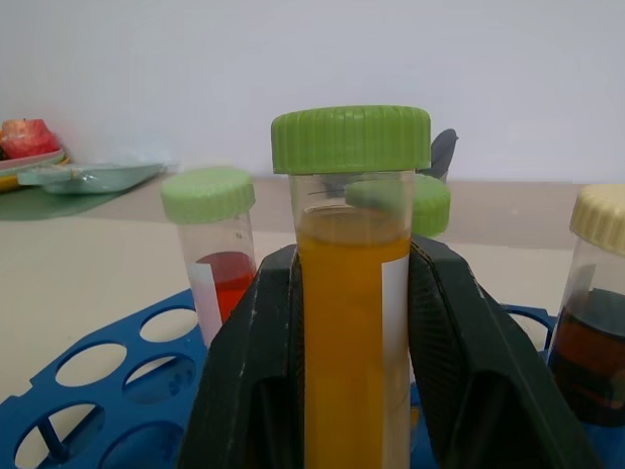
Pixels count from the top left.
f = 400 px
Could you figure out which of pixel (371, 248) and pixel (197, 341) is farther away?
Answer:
pixel (197, 341)
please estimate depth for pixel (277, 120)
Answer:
~8.0 cm
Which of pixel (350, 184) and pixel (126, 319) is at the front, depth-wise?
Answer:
pixel (350, 184)
